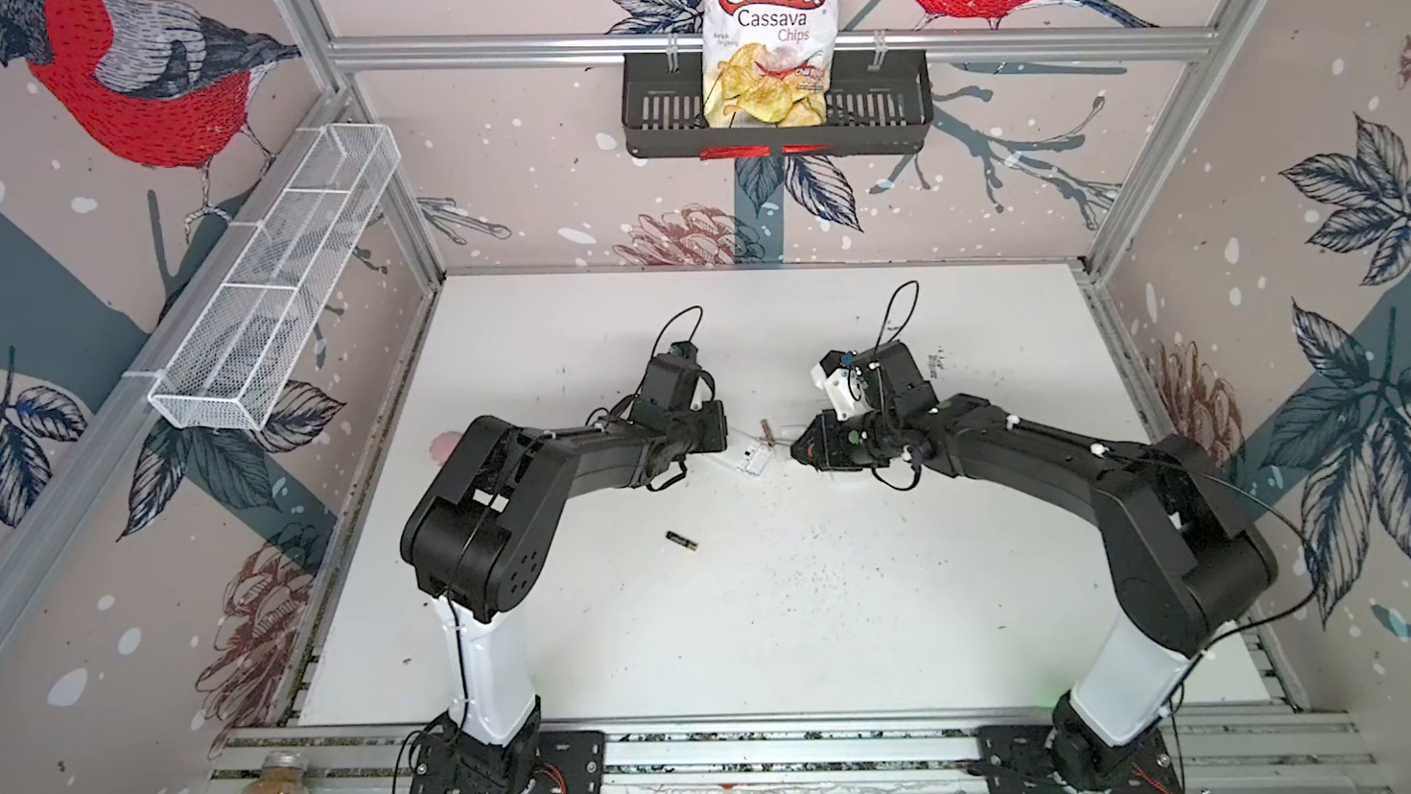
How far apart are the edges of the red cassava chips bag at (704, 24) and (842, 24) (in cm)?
17.2
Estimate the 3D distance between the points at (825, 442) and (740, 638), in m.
0.26
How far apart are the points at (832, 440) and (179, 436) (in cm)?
70.0
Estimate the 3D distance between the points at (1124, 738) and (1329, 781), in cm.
33.4
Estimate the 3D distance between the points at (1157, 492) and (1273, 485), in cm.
50.1
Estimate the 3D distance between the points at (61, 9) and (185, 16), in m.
0.14
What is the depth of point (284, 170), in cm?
85.6
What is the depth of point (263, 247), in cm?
78.8
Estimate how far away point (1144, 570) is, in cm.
48.4
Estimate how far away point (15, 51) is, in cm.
56.8
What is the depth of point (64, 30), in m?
0.61
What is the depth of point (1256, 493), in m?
0.91
